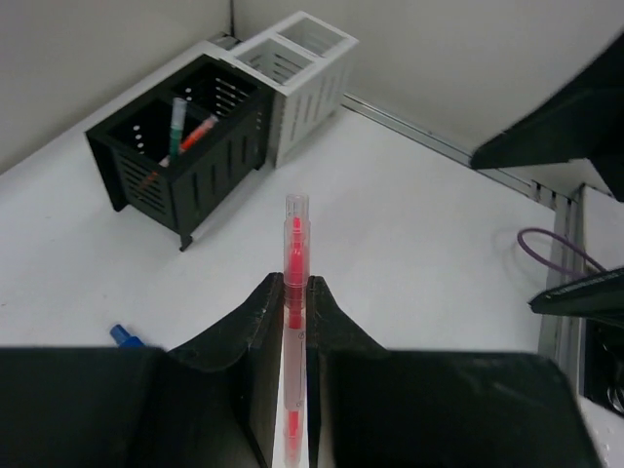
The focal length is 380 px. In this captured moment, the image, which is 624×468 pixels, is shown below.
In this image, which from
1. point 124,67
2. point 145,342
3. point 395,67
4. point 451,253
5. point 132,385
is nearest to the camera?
point 132,385

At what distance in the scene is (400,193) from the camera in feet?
1.913

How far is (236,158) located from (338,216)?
0.164m

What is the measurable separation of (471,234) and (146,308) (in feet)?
1.487

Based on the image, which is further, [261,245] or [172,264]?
[261,245]

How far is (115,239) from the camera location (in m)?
0.454

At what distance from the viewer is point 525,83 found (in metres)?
0.621

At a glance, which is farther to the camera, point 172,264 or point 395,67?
point 395,67

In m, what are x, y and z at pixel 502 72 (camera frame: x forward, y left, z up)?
(0.624, -0.322, 0.276)

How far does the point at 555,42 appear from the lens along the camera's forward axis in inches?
22.21

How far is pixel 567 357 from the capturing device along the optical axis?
484 millimetres

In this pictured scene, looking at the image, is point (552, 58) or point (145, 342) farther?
point (552, 58)

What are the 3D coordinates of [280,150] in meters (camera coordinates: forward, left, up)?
(0.534, 0.039, 0.125)

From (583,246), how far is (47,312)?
0.734 metres

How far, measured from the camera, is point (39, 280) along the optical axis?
40.9 cm

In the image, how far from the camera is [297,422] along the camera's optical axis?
0.577 ft

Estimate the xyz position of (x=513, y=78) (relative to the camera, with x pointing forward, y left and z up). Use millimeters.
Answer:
(624, -339, 267)

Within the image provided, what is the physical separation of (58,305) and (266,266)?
22.8 centimetres

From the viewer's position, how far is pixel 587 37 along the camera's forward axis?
0.545 meters

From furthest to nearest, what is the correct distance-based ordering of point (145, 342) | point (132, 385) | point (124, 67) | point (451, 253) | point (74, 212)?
1. point (124, 67)
2. point (451, 253)
3. point (74, 212)
4. point (145, 342)
5. point (132, 385)

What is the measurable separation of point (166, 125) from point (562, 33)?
1.887 feet

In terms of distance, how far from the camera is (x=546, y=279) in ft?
1.791

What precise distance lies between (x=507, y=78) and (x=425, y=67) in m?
0.136
